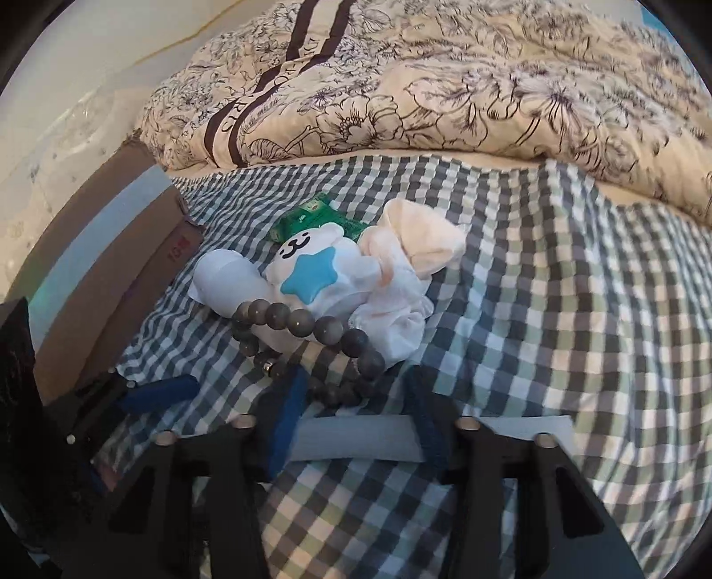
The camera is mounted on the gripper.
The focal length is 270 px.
The direct distance between the surface at (256, 165) and the surface at (255, 311) works out to 35 cm.
The direct distance between the surface at (572, 393) and the surface at (403, 71) works out to 34 cm.
The direct distance between the surface at (208, 388) and the surface at (233, 168) works out to 41 cm.
Between the surface at (255, 311) and the surface at (233, 168), the greater distance from the camera belongs to the surface at (233, 168).
Between the surface at (403, 71) and the surface at (256, 165), the one closer to the camera is the surface at (403, 71).
